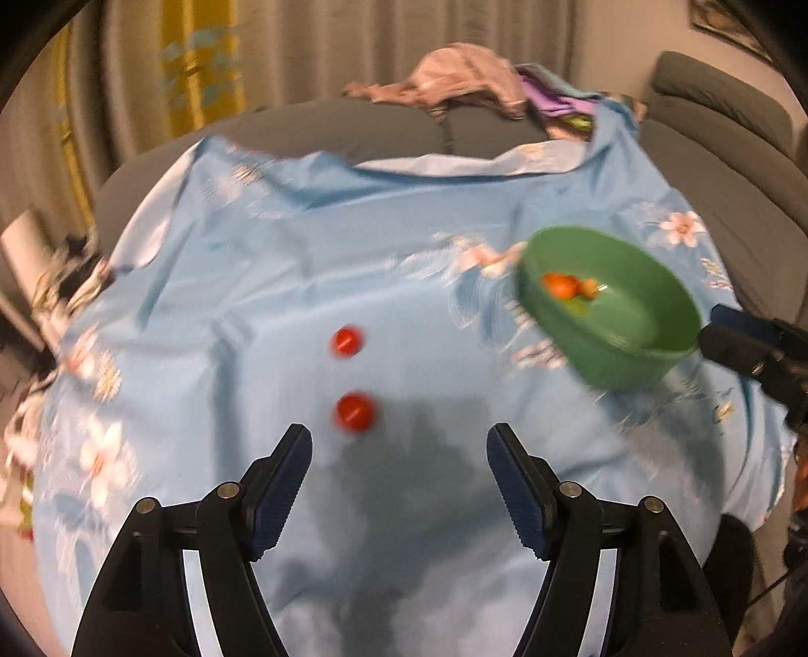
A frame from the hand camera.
In the photo, is the cherry tomato at (354, 414) right or left of the green bowl at (646, 295)?
Left.
For reaching the cherry tomato at (354, 414), does the green bowl at (646, 295) go up or down in the picture?
Down.
Left or right: which way does the blue cloth at (195, 361) travel to reach the green bowl at (646, 295) in this shot?
Right.
So the gripper opens to 1.8 inches. Is the cherry tomato at (354, 414) narrow enough for it?
Yes.
